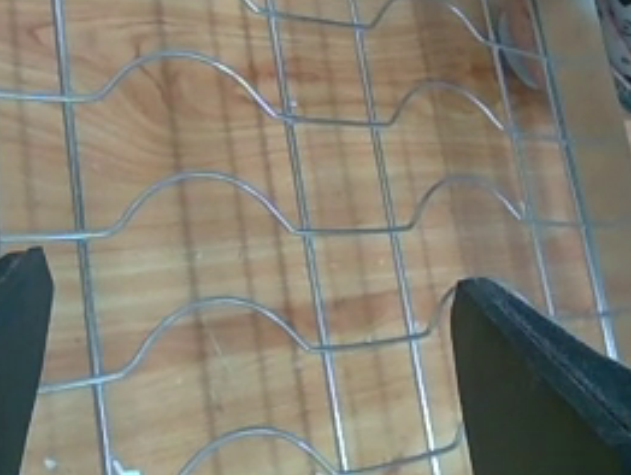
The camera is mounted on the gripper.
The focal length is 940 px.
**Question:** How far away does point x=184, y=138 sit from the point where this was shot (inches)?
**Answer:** approx. 13.3 in

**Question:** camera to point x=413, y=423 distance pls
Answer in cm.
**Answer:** approx. 38.6 cm

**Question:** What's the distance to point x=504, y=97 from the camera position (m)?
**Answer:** approx. 0.471 m

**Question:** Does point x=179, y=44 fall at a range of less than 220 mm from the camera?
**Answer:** no

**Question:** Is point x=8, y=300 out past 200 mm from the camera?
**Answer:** no

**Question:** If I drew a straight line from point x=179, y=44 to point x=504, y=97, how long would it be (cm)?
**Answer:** approx. 19.1 cm

